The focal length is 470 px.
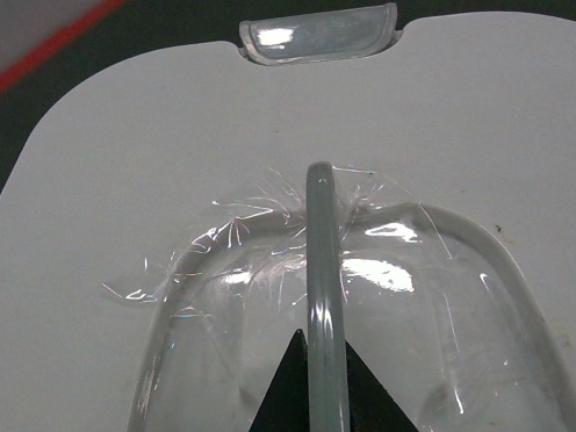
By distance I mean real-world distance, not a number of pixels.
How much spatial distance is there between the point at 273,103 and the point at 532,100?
8.8 cm

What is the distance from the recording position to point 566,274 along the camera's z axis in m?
0.118

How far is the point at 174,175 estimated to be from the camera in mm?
156

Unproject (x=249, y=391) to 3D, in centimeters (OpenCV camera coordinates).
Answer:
(-0.9, 4.2, 10.9)

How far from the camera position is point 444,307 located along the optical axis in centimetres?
11.6

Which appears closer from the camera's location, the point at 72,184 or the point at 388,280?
the point at 388,280

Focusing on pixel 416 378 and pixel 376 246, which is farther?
pixel 376 246

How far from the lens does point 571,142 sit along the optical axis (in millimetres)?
147

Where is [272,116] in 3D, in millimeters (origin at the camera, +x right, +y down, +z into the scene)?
(-6, -35, 169)

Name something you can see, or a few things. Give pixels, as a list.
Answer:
- grey latch [318, 36]

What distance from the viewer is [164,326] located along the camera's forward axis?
0.395 ft

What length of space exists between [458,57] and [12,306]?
0.566 ft

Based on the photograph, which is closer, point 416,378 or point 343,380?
point 343,380

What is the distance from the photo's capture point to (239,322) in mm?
120

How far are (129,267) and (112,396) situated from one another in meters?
0.038

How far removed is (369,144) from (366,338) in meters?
0.067

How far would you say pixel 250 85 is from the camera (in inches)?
7.20

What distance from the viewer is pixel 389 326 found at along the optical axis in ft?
0.375
